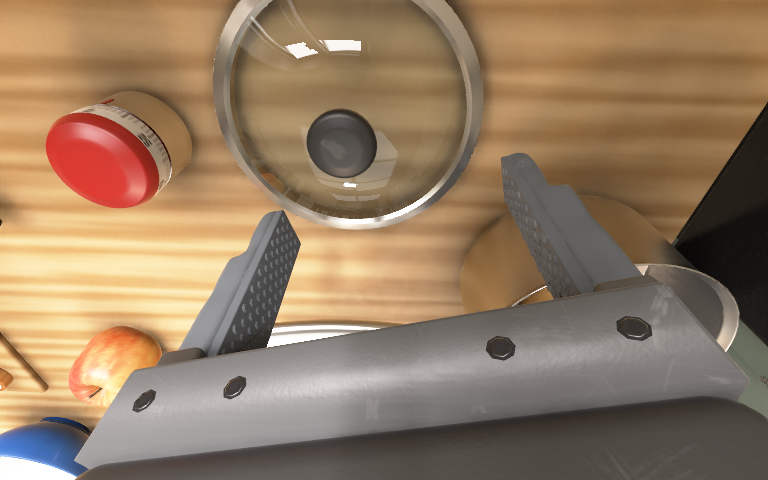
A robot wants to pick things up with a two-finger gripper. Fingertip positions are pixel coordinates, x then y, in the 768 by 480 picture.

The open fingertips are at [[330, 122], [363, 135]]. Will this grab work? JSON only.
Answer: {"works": false, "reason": "too_narrow"}

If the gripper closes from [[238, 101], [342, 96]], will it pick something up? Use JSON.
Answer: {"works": false, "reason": "finger_hits_object"}

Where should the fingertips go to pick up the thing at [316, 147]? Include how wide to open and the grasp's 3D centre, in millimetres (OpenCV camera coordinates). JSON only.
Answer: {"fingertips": [[298, 112], [392, 144]], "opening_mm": 62, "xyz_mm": [-24, -71, 228]}

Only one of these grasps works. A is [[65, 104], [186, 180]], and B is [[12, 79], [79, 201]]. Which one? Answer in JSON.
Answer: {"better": "A", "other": "misses"}

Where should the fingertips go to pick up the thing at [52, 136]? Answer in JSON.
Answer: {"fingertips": [[68, 89], [176, 198]]}

